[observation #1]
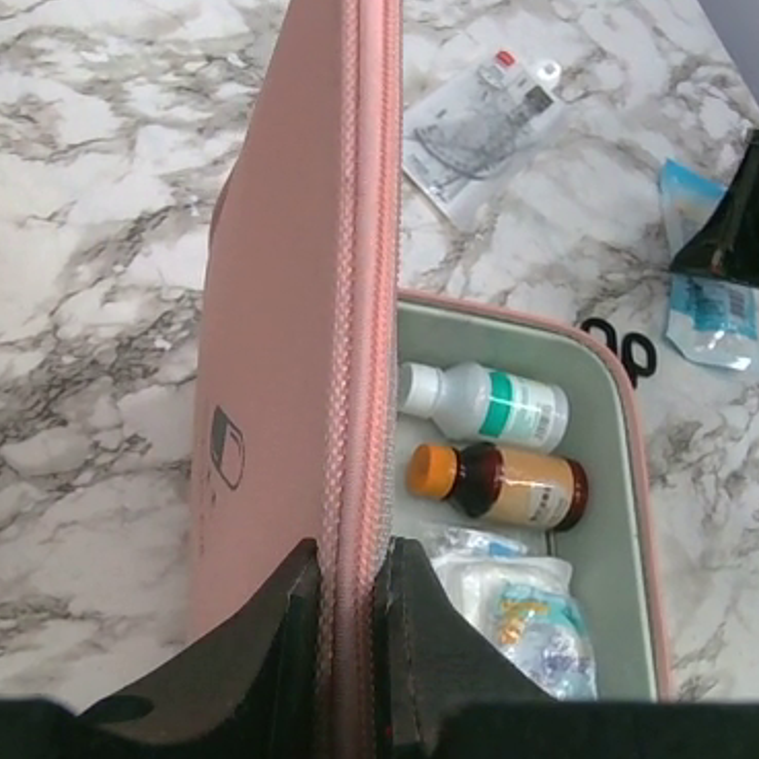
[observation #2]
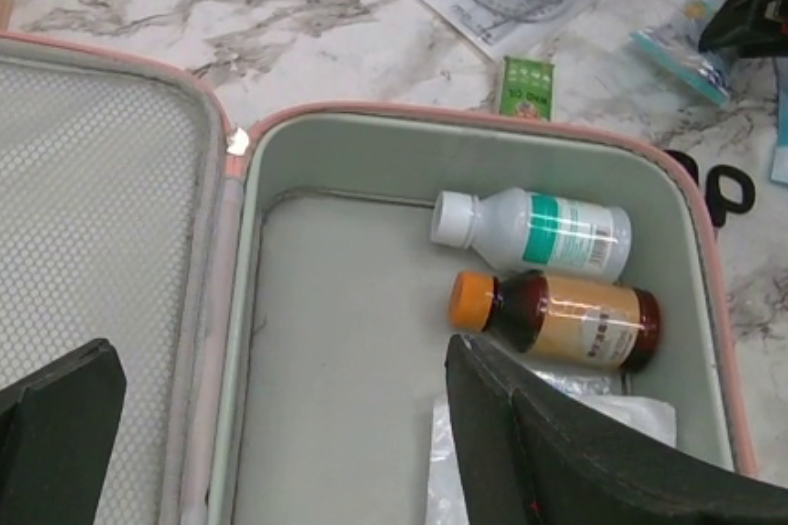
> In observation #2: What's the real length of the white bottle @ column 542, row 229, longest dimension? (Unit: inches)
close to 4.1 inches
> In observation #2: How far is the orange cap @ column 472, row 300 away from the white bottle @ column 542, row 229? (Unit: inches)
approx 2.1 inches
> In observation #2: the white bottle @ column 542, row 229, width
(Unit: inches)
roughly 1.6 inches
